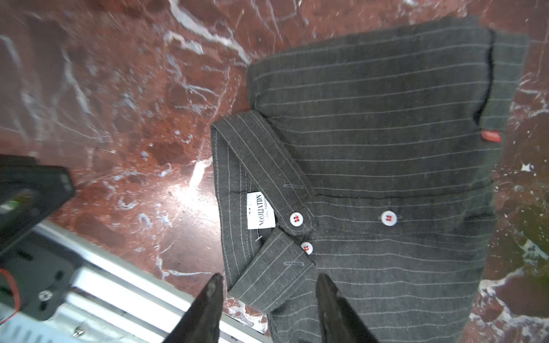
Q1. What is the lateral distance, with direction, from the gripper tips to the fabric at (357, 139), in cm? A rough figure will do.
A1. Right: 8 cm.

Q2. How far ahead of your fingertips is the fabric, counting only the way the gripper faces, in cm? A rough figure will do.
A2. 9 cm.

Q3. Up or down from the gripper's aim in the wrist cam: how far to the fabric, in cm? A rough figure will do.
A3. Up: 4 cm.

